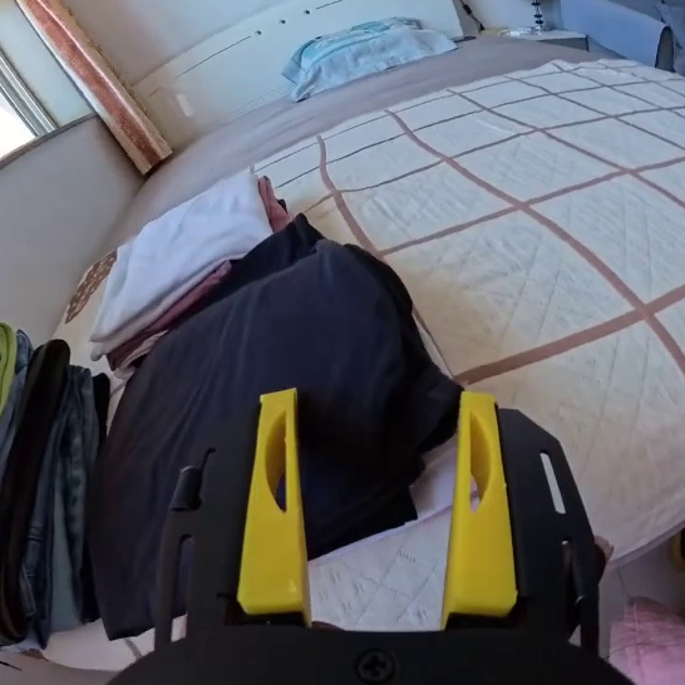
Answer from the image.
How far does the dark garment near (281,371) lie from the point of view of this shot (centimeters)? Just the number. 23.1
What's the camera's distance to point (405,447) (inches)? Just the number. 7.0
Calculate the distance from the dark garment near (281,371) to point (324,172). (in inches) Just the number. 23.8
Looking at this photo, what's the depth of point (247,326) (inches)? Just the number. 11.3
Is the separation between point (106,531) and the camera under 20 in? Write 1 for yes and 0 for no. 1
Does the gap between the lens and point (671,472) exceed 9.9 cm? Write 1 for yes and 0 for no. 1
